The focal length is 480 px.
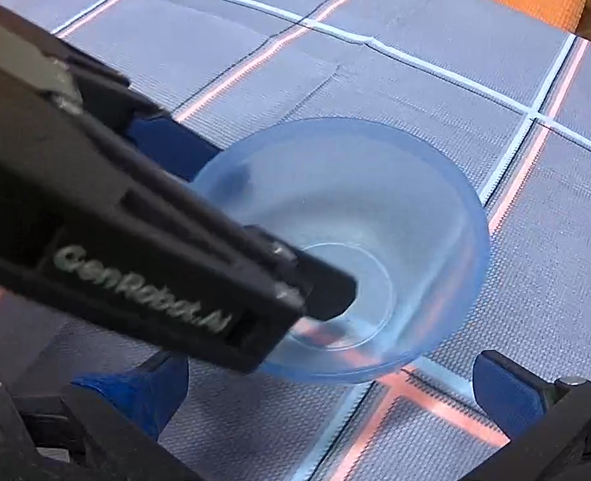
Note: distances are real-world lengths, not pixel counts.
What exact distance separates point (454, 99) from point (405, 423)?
0.174 m

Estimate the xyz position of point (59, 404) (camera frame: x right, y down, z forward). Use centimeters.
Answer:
(-4.6, 3.1, 8.3)

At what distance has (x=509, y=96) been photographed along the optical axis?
251 mm

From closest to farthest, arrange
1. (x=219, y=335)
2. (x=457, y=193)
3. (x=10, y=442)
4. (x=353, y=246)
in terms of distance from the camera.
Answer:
(x=10, y=442) → (x=219, y=335) → (x=457, y=193) → (x=353, y=246)

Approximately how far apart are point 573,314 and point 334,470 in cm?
11.4

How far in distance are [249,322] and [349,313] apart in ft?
0.258

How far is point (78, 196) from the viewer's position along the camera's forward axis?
6.7 cm

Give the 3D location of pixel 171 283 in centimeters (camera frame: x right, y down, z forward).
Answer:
(-2.1, 0.7, 8.1)

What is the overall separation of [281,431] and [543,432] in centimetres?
10.7

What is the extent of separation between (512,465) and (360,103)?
21.4cm

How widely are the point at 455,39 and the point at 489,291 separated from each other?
18.0 cm

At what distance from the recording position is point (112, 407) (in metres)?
0.080

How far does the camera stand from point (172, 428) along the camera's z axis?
16.0cm

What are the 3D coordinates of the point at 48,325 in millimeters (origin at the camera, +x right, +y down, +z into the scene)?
(-102, 35, 180)

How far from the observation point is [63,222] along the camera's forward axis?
0.065 metres

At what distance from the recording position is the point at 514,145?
23.0 cm

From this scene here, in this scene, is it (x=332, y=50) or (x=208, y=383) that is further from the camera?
(x=332, y=50)

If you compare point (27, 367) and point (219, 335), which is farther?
point (27, 367)

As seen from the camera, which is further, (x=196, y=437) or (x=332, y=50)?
(x=332, y=50)

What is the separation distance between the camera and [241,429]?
0.525 feet

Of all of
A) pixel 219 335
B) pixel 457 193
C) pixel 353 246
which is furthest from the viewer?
pixel 353 246

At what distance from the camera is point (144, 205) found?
0.086 metres

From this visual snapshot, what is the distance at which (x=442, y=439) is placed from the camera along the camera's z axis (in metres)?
0.154
